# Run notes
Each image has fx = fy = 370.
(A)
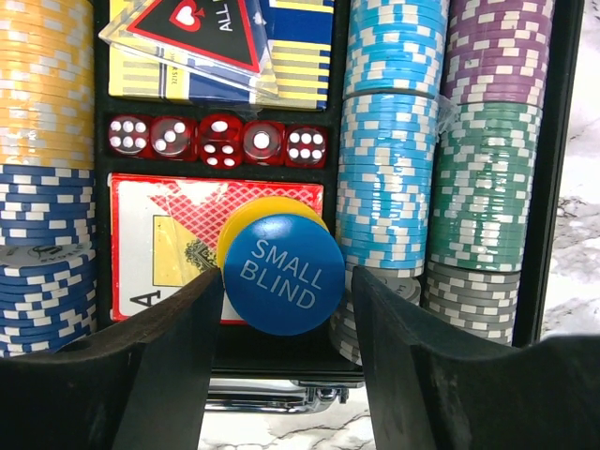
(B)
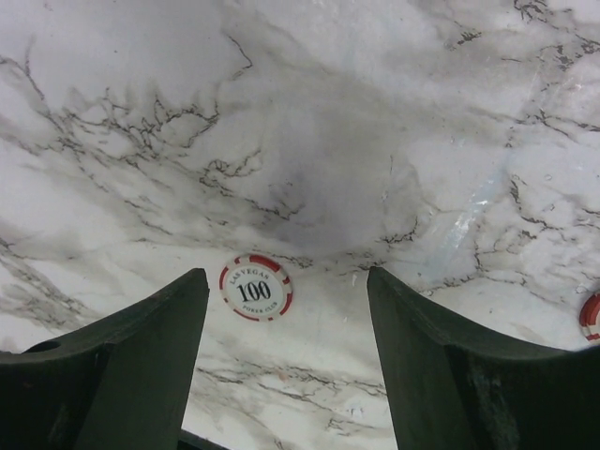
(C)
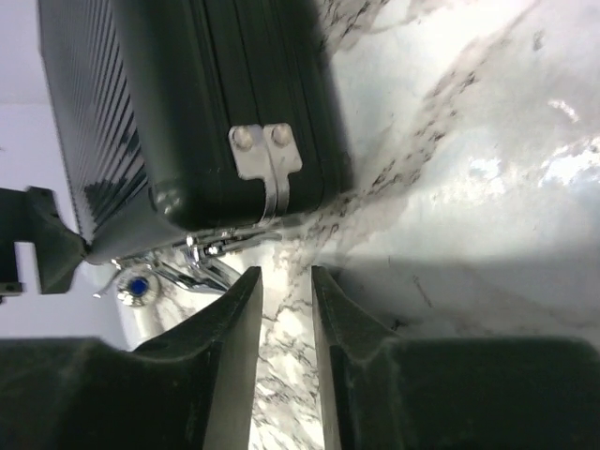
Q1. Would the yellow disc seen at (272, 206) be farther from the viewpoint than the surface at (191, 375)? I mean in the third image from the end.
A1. Yes

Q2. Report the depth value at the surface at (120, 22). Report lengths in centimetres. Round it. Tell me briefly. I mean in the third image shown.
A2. Around 10 centimeters.

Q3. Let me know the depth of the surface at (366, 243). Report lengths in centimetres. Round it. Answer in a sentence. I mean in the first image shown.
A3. It's 15 centimeters away.

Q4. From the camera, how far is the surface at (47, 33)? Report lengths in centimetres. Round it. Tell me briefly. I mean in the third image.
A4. Somewhere near 26 centimeters.

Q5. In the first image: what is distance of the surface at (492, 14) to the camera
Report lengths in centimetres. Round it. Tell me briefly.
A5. About 14 centimeters.

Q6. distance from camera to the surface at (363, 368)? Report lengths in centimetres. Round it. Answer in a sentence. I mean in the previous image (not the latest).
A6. I'd estimate 21 centimeters.

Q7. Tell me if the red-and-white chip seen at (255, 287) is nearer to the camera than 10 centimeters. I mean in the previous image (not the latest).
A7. No

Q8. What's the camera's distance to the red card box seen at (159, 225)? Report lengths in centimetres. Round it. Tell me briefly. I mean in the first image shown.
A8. Approximately 16 centimeters.

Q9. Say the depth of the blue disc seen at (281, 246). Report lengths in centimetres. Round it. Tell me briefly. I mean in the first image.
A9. Estimated at 14 centimeters.

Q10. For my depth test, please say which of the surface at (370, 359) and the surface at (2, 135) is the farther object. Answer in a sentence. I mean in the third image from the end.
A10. My answer is the surface at (2, 135).

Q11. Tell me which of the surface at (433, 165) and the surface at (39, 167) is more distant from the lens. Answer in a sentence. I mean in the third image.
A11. It would be the surface at (39, 167).

